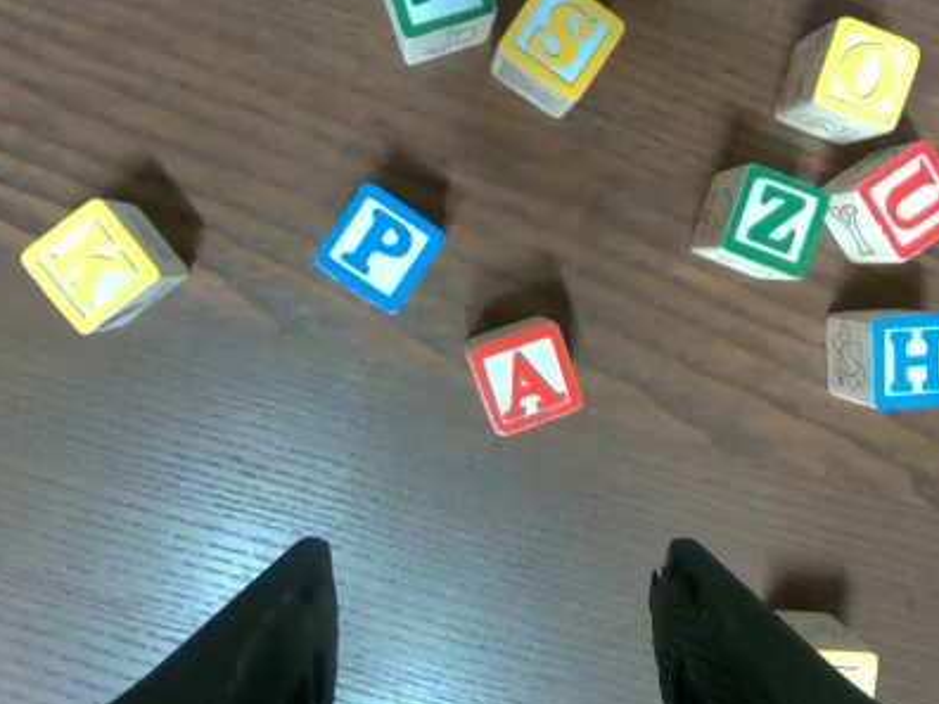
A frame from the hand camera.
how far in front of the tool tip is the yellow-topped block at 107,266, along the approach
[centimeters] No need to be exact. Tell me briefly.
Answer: 14 centimetres more.
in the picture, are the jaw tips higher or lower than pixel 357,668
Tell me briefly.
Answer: The jaw tips are higher in the picture.
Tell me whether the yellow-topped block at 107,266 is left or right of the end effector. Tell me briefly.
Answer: Left, judging by the image.
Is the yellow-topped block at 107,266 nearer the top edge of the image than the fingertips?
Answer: Yes.
